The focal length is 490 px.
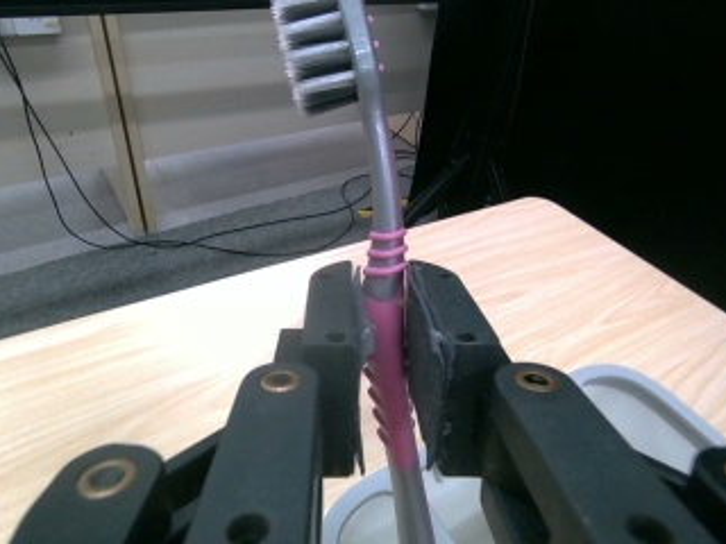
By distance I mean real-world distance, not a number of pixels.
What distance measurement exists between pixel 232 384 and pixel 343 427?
0.25m

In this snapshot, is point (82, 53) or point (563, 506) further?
point (82, 53)

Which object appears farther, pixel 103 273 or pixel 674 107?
pixel 103 273

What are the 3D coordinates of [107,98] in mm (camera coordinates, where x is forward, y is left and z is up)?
(1200, 645, 438)

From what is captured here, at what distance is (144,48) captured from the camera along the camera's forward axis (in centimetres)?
118.6

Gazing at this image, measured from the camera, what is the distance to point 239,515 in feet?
0.16

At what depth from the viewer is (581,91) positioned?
116.5 cm

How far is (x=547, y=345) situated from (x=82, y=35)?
1.22 metres

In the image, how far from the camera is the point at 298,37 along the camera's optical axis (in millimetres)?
95

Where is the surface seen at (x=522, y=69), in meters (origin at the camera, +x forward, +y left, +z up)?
(1.285, -0.408, 0.521)

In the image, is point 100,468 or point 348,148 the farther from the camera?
point 348,148

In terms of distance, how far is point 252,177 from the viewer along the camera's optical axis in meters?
1.80

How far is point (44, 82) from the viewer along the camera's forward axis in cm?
109.9

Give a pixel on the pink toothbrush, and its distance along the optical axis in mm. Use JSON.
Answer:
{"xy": [386, 329], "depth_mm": 98}

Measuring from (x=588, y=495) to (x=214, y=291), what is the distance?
35.2 cm

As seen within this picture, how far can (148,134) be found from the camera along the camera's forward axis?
1323mm

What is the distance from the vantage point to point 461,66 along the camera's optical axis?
4.579 ft

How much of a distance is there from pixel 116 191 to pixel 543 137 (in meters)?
1.19
